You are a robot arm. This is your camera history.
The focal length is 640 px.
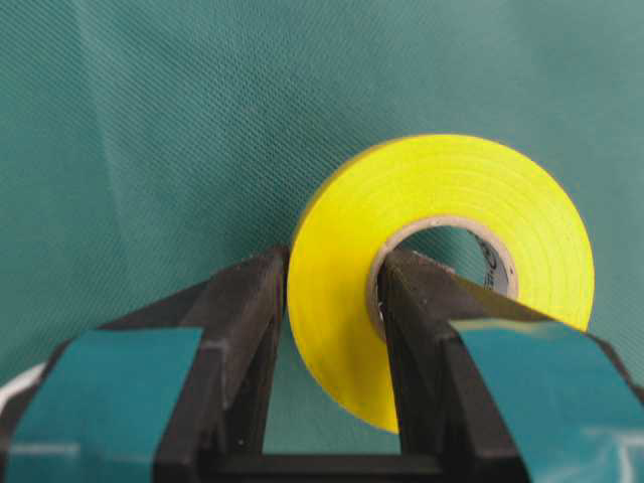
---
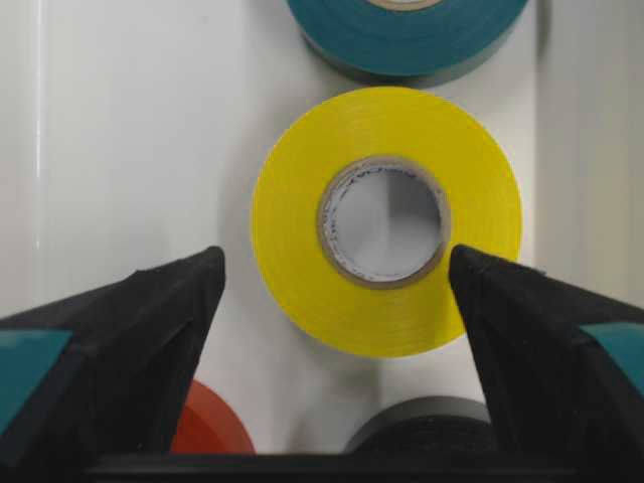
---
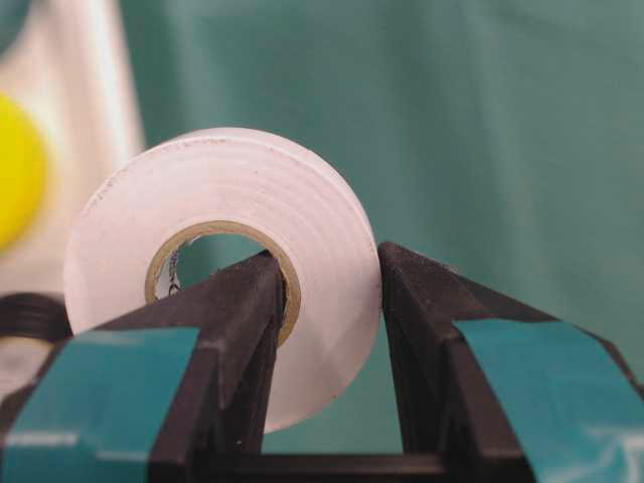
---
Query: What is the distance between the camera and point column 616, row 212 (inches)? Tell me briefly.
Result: Roughly 10 inches from the viewpoint.
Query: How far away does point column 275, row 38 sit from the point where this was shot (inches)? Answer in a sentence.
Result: I'd say 10 inches.
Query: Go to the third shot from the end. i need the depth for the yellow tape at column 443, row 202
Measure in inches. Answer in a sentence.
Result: It's 6 inches away.
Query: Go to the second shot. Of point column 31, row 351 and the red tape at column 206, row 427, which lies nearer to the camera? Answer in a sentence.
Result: That's point column 31, row 351.
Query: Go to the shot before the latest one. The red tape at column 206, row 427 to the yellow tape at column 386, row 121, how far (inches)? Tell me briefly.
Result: Somewhere around 4 inches.
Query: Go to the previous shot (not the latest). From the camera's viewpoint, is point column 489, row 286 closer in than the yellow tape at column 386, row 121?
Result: Yes
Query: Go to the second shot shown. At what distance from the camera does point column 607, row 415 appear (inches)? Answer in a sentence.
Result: Point column 607, row 415 sits about 3 inches away.
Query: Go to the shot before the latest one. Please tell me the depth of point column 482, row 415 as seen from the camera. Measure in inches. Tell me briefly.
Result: Somewhere near 7 inches.
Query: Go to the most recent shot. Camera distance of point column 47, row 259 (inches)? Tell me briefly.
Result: Approximately 10 inches.
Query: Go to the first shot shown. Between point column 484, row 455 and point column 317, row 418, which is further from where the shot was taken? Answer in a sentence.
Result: The more distant is point column 317, row 418.
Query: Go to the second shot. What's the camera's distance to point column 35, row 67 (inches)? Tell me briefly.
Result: Maybe 8 inches.
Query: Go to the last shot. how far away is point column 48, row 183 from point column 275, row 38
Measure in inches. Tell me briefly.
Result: Around 4 inches.
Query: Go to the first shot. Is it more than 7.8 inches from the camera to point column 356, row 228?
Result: No
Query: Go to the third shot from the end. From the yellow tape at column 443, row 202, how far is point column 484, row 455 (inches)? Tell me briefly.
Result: About 3 inches.
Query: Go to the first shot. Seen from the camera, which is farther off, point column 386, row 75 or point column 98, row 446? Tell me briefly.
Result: Looks like point column 386, row 75.
